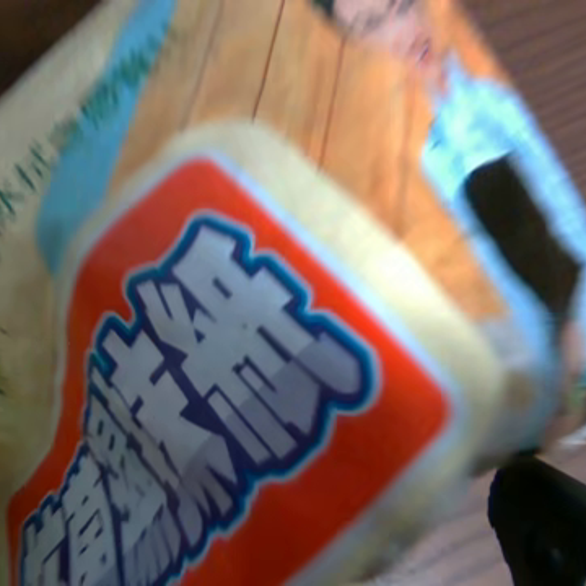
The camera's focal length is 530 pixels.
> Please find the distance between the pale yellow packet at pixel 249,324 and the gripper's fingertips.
I'd put it at 44 mm.
